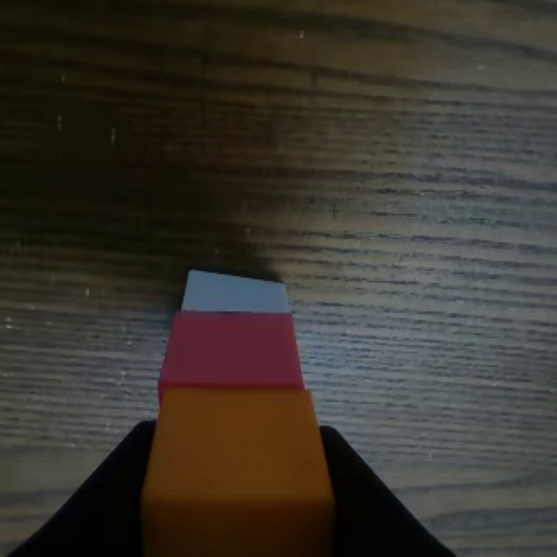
<question>Quick sanity check: is the white cube located at 236,293 closer than 2 centimetres to the end effector tips? Return a boolean.</question>
<answer>false</answer>
<question>Hey, is the hand aimed at the red cube located at 231,352 to within about 2.1 centimetres? Return a boolean.</question>
<answer>true</answer>
<question>In a straight line, how far is the orange cube located at 236,466 from the fingertips? Answer in centimetres. A rough figure will do. Spell it out.</question>
<answer>two centimetres</answer>
